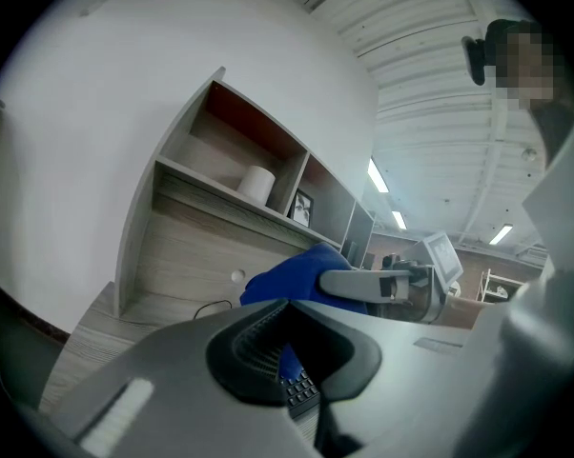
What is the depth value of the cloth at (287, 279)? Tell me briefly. It's roughly 14.5 cm from the lens.
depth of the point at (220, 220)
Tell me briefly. The camera is 40.6 cm from the point at (220, 220).
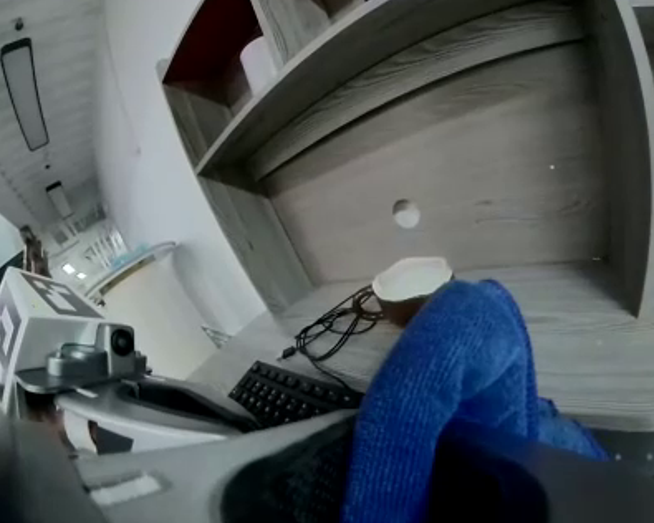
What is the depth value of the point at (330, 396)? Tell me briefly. It's roughly 21.8 cm from the lens.
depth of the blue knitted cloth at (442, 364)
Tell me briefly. The camera is 6.7 cm from the blue knitted cloth at (442, 364).
